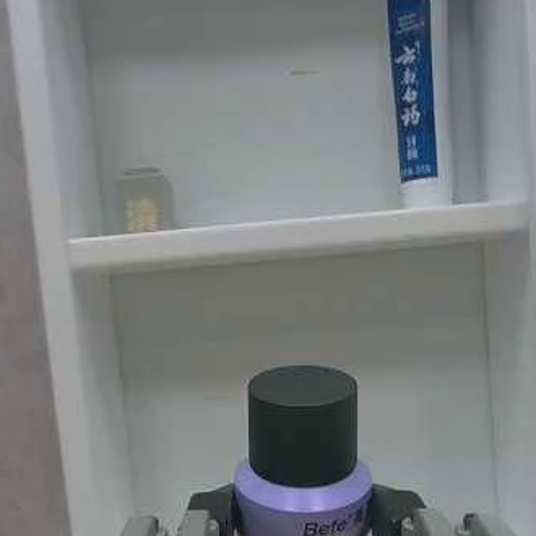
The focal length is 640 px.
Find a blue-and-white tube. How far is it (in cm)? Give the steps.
Pixel: (424, 59)
Endpoints: (391, 84), (446, 83)
Size in pixels = √((446 - 391)² + (84 - 83)²) = 55 px
True size ≈ 3.0 cm
Distance = focal length · true size / size in pixels = 640 · 3.0 / 55 = 34.9 cm
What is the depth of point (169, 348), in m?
0.407
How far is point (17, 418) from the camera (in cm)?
42.4
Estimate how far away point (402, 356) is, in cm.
40.7
